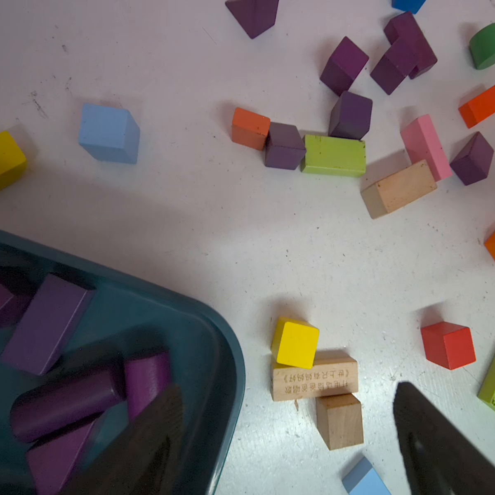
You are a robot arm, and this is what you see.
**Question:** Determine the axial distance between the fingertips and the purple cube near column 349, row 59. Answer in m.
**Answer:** 0.234 m from the fingertips.

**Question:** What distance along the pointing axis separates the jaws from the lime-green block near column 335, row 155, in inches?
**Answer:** Around 7.8 in forward.

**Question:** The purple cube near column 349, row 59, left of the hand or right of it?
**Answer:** For the purple cube near column 349, row 59, it's right.

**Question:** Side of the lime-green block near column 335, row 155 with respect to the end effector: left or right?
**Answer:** I'd say right.

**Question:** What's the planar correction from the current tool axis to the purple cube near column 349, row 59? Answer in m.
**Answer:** The gripper should go 0.056 m right and 0.114 m up.

